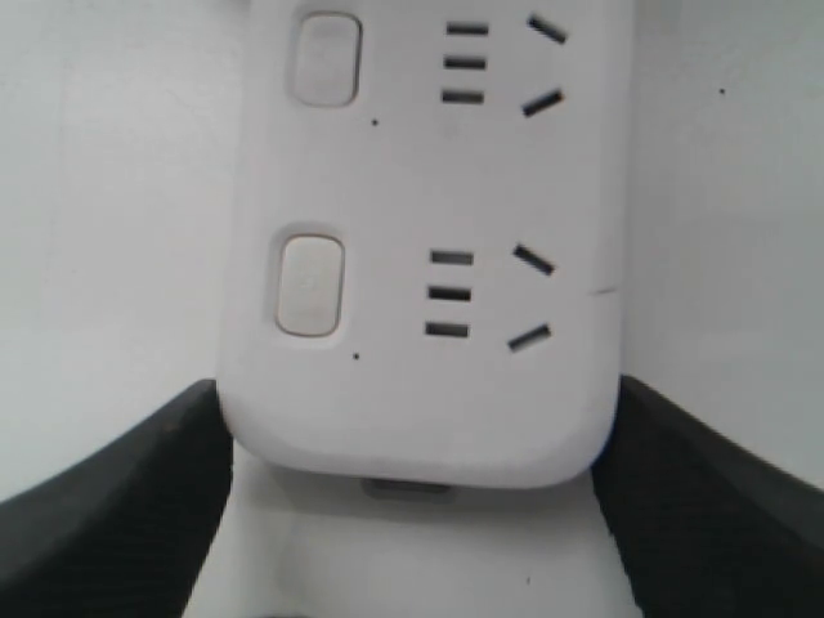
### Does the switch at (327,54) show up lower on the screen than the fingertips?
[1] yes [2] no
2

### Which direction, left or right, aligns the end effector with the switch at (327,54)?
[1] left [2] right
1

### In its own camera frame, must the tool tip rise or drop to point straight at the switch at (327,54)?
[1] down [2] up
2

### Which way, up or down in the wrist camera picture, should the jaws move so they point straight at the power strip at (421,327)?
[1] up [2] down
1

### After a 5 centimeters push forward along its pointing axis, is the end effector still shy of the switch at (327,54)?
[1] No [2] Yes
1

